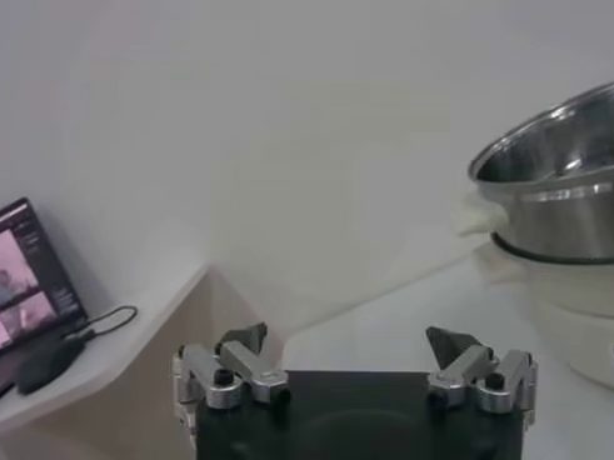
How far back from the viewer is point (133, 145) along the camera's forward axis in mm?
746

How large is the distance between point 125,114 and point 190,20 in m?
0.195

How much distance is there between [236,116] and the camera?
2.331ft

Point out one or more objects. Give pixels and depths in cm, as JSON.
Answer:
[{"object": "laptop", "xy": [3, 290], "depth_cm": 80.9}]

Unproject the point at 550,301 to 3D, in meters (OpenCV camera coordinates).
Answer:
(0.231, 0.068, 0.373)

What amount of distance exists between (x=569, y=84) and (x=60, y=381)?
2.783 feet

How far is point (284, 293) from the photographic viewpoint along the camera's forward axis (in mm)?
792

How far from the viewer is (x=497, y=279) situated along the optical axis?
395 millimetres

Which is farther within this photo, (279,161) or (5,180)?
(5,180)

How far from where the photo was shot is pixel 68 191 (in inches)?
30.92

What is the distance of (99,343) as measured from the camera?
60.3 centimetres

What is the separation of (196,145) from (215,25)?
0.197 m

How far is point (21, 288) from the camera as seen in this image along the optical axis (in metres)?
0.801

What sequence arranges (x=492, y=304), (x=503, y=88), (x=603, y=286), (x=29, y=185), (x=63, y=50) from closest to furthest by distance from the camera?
(x=603, y=286), (x=492, y=304), (x=503, y=88), (x=63, y=50), (x=29, y=185)

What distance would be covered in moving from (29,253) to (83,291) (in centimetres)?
11.8

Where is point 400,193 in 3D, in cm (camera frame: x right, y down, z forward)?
(16.5, -6.4, 71.4)

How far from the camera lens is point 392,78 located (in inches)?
26.11

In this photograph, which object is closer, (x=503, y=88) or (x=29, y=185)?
(x=503, y=88)
